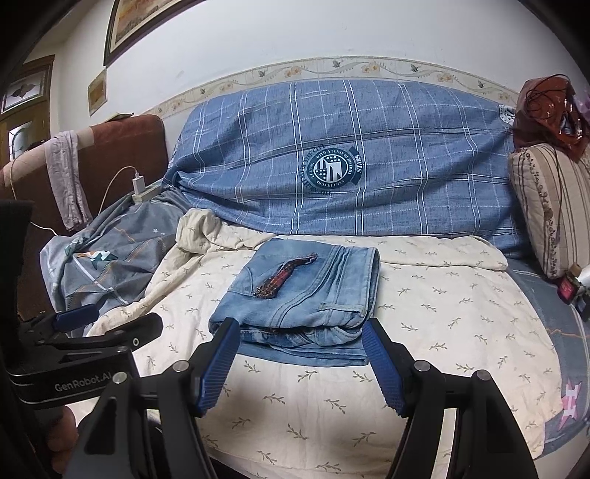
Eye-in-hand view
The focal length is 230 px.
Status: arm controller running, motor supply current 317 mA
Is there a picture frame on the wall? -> Yes, at the upper left.
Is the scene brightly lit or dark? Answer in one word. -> Bright
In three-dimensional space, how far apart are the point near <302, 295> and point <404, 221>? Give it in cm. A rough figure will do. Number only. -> 34
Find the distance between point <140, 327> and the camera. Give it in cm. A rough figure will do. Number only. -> 12
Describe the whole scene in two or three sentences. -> A folded piece of blue denim lies on a cream cloth with a small leafy print, between the two dark jaws of a gripper. Behind it, a blue checked cloth with a round emblem is draped over what looks like a backrest. A striped pillow sits on the right, and framed pictures hang on the white wall at the upper left.
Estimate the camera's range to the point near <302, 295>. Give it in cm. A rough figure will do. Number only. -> 29
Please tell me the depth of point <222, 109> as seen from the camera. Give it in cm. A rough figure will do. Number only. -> 57
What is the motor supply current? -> 317 mA
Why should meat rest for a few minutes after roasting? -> Resting helps the meat keep more of its juices when it is sliced.
